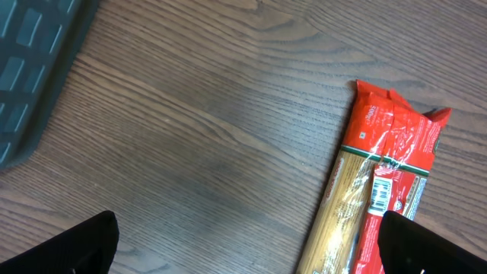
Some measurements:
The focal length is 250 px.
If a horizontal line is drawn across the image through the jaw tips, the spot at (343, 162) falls above it.
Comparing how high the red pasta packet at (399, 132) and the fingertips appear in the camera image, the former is higher.
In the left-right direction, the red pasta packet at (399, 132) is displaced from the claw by 136 mm to the right.
